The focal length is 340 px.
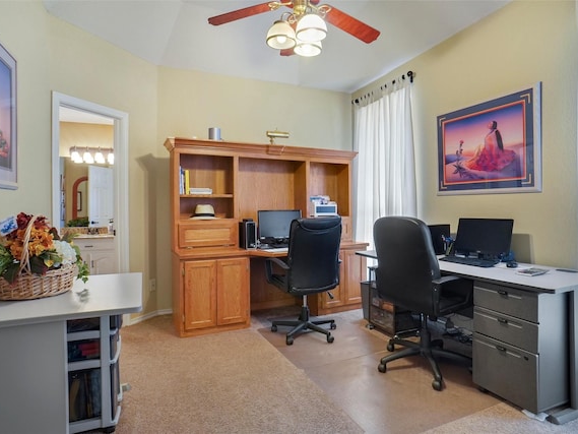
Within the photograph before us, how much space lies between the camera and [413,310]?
2.30 metres

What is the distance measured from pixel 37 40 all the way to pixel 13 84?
0.64m

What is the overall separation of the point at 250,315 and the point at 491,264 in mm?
2369

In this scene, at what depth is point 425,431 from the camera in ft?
5.81

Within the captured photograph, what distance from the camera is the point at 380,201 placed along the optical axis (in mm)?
4032

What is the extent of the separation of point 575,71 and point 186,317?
3.53m

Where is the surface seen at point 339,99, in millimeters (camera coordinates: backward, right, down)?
(-4655, 704, -1630)

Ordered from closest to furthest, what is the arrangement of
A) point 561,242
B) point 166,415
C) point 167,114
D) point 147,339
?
point 166,415 → point 561,242 → point 147,339 → point 167,114

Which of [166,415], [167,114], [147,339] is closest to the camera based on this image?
[166,415]

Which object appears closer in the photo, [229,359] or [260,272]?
[229,359]

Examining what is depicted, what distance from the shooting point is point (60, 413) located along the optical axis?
154cm

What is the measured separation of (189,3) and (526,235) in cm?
355

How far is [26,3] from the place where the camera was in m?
2.22

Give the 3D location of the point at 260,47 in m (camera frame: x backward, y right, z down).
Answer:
(-3.78, -0.32, -1.90)

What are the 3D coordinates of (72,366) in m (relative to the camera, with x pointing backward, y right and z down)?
(-1.69, -1.08, 0.74)

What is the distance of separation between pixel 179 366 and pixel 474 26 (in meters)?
3.71

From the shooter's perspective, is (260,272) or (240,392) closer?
(240,392)

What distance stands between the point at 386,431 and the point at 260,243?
229 centimetres

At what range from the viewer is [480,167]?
113 inches

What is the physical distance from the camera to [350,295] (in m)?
3.85

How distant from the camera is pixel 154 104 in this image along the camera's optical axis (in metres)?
3.70

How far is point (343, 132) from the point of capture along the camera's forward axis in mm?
4685

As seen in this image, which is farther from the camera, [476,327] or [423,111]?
[423,111]
